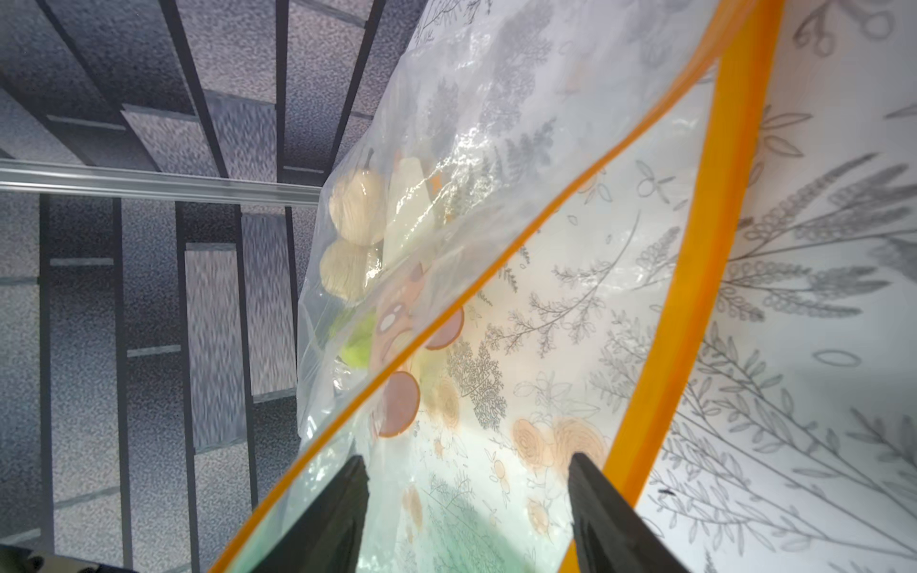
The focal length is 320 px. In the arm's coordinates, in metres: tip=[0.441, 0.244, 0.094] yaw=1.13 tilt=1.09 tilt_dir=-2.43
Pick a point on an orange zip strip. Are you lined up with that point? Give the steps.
Orange zip strip: pixel (686, 78)
Spot straight below the gripper: (627, 410)
Gap right in the picture ≈ 0.013 m
Gap up in the picture ≈ 0.118 m
Picture right, in the arm's axes = (cos(yaw), sin(yaw)) = (cos(1.13), sin(1.13)) = (0.427, 0.904)
Picture up, in the arm's axes = (-sin(yaw), cos(yaw)) = (-0.904, 0.427)
Move = gap right × picture right + gap up × picture up = 0.013 × (0.427, 0.904) + 0.118 × (-0.904, 0.427) = (-0.101, 0.062) m
Target = tip + move = (0.441, 0.244) + (-0.101, 0.062) = (0.340, 0.306) m
Distance to move = √((-0.101)² + 0.062²) = 0.119 m
Lined up (within 0.02 m)? 0.119 ≥ 0.02, so no
